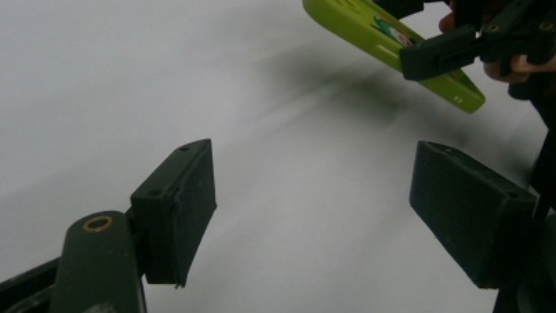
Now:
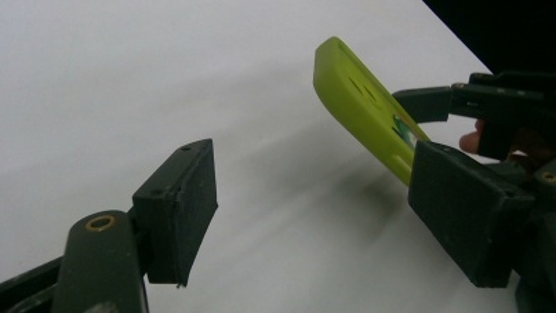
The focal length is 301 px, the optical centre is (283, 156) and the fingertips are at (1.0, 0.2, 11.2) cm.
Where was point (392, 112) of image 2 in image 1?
[372, 14]
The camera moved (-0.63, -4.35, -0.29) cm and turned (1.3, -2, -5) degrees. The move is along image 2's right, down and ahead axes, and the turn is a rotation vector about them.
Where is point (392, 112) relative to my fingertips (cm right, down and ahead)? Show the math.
Match in image 1: (372, 14)
Lens distortion: small
With the camera's turn undone = (372, 14) rotated by (-1.3, 2, 5) degrees = (394, 29)
Parallax in y = 29 - 112 = -83 px
Pixels from centre = 29 - 156 = -127 px
Depth = (focal length * move down - pixels from centre * move ahead) / parallax = (301 * (-4.35) - (-127) * (-0.29)) / (-83) = (-1309.35 - 36.83) / (-83) = -1346.18 / (-83) = 16.2 cm
Right of the camera = (x - centre x) * depth / focal length = (392 - 283) * 16.2 / 301 = 5.9 cm
Down from the camera = (y - centre y) * depth / focal length = (112 - 156) * 16.2 / 301 = -2.4 cm
Offset = (right, down, depth) - fingertips = (5.9, -2.4, 16.2) - (1.0, 0.2, 11.2) = (4.9, -2.6, 5.0) cm
Between the fingers? no
